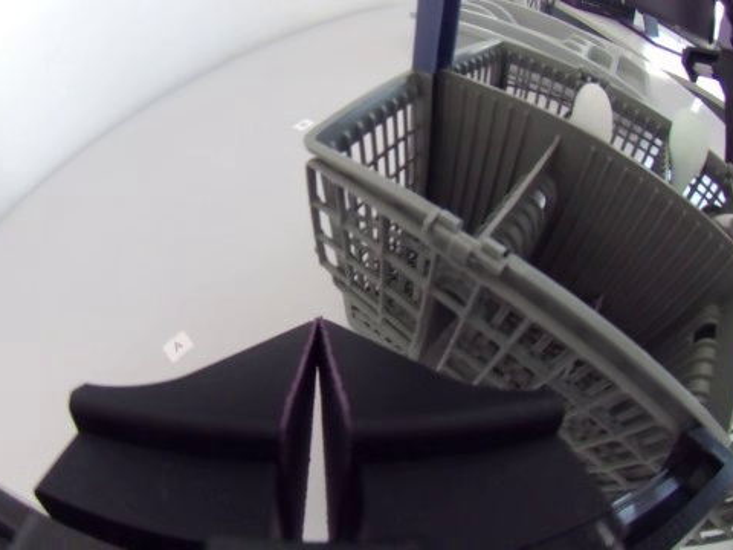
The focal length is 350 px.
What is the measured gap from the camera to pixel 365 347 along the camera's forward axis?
8.2cm

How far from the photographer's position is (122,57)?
1.026ft

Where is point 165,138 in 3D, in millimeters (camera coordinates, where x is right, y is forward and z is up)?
(-222, 319, 153)

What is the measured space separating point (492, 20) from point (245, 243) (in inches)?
18.42

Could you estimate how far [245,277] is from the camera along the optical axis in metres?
0.212

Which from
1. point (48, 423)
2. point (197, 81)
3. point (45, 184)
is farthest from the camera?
point (197, 81)

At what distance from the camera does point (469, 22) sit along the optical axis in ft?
1.325

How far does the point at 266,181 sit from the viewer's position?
0.264m

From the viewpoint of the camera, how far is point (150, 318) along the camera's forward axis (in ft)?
0.638

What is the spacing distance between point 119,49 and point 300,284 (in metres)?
0.429

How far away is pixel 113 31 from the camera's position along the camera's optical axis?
0.278 m

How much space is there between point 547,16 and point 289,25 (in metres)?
0.488

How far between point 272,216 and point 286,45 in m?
0.399

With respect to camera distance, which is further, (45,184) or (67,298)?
(45,184)

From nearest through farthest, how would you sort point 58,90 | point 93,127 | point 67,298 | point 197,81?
point 67,298, point 58,90, point 93,127, point 197,81

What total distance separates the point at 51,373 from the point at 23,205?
298 millimetres

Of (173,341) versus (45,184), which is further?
(45,184)

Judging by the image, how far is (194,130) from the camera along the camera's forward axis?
1.055ft

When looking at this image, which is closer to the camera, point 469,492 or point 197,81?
point 469,492

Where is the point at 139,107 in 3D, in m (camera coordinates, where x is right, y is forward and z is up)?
(-0.323, 0.379, 0.242)

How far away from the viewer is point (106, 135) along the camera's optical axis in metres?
0.346

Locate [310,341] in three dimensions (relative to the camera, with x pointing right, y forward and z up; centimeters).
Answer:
(-1.4, 8.5, -1.7)

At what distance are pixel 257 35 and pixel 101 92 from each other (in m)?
0.278
